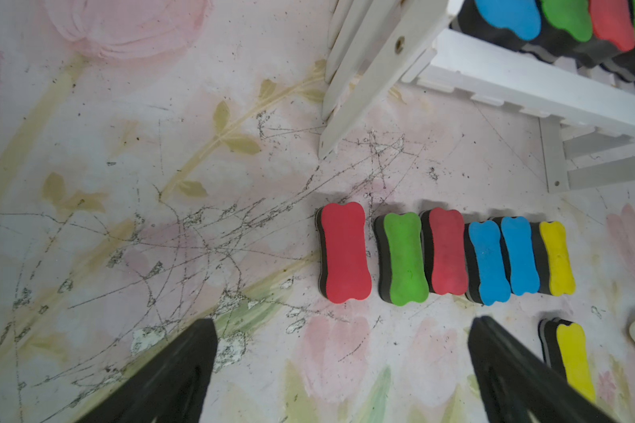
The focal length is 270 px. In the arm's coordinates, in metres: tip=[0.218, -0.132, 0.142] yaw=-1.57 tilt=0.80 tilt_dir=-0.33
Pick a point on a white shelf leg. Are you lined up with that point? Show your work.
White shelf leg: at (434, 8)
Going straight down, the gripper lands at: (292, 294)
Gap right in the picture ~ 0.020 m
Gap up in the picture ~ 0.101 m
Picture right, in the arm's axes = (cos(yaw), sin(yaw)) = (cos(-1.57), sin(-1.57)) = (0.001, -1.000)
Picture up, in the arm's axes = (-sin(yaw), cos(yaw)) = (1.000, 0.001)
Move = gap right * picture right + gap up * picture up = 0.020 * (0.001, -1.000) + 0.101 * (1.000, 0.001) = (0.101, -0.020) m
Goal = tip + move = (0.218, -0.132) + (0.101, -0.020) = (0.319, -0.152) m
Distance to move = sqrt(0.101**2 + (-0.020)**2) = 0.103 m
Lined up (within 0.02 m)? 0.103 >= 0.02, so no
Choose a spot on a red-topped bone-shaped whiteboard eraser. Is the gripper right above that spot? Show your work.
Red-topped bone-shaped whiteboard eraser: at (344, 281)
Going straight down, the gripper lands at: (292, 294)
Gap right in the picture ~ 0.037 m
Gap up in the picture ~ 0.009 m
Picture right, in the arm's axes = (cos(yaw), sin(yaw)) = (cos(-1.57), sin(-1.57)) = (0.001, -1.000)
Picture up, in the arm's axes = (-sin(yaw), cos(yaw)) = (1.000, 0.001)
Move = gap right * picture right + gap up * picture up = 0.037 * (0.001, -1.000) + 0.009 * (1.000, 0.001) = (0.009, -0.037) m
Goal = tip + move = (0.218, -0.132) + (0.009, -0.037) = (0.227, -0.169) m
Distance to move = sqrt(0.009**2 + (-0.037)**2) = 0.038 m
Lined up (within 0.02 m)? 0.038 >= 0.02, so no
